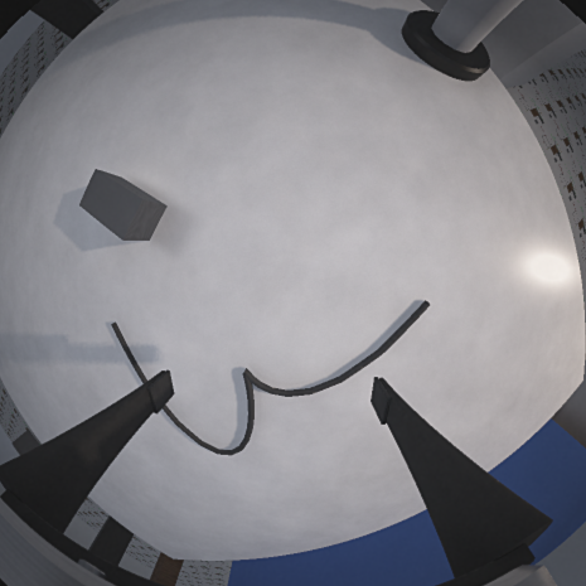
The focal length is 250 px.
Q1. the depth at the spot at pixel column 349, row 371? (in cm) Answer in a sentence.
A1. That's 17.8 cm.

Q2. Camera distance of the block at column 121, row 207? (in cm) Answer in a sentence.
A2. Its depth is about 13.6 cm.

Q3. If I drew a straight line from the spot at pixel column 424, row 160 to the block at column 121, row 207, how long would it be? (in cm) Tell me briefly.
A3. ~21.8 cm

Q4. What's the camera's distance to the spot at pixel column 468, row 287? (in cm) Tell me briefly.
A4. Estimated at 16.8 cm.

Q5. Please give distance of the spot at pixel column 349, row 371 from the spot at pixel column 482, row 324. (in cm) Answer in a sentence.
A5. They're about 12.5 cm apart.

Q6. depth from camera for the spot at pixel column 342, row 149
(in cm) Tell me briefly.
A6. 15.6 cm, roughly.

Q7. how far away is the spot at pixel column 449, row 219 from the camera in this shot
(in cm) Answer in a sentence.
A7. That's 16.0 cm.

